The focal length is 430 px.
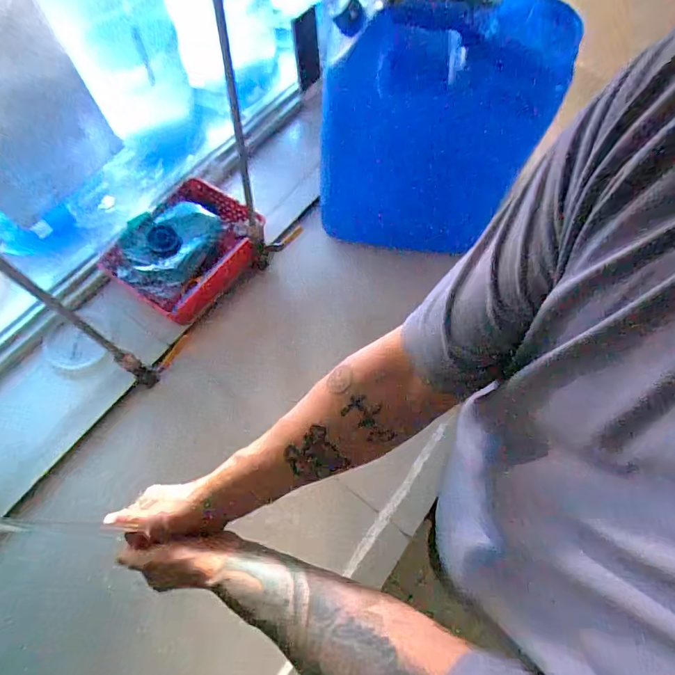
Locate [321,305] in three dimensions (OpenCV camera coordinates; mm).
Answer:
(-34, -67, 893)

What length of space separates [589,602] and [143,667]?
0.75 m

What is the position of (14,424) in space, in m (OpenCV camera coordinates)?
(-0.552, 0.149, 0.734)

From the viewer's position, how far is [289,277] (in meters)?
0.85

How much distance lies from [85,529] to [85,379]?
261mm

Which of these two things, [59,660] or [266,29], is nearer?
[59,660]

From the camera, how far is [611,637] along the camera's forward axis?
7.69 inches

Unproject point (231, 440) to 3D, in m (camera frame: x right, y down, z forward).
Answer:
(-0.212, 0.206, 0.856)

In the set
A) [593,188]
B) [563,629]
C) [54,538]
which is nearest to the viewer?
[593,188]

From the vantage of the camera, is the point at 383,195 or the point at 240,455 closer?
the point at 240,455

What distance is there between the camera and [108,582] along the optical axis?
0.74 meters

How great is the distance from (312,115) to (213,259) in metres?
0.48

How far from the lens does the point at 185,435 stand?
2.711 feet

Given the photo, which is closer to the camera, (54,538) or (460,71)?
(460,71)

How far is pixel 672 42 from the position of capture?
0.19 meters

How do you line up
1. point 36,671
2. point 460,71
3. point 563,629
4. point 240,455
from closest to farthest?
point 563,629
point 240,455
point 460,71
point 36,671

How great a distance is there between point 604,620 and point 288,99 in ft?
3.50

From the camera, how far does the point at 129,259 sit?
0.79 m

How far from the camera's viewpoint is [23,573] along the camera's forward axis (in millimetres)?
692

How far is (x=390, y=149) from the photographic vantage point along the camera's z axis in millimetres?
675

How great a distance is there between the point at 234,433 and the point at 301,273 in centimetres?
34.5

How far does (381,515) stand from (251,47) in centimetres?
111.1

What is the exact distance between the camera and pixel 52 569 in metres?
0.71
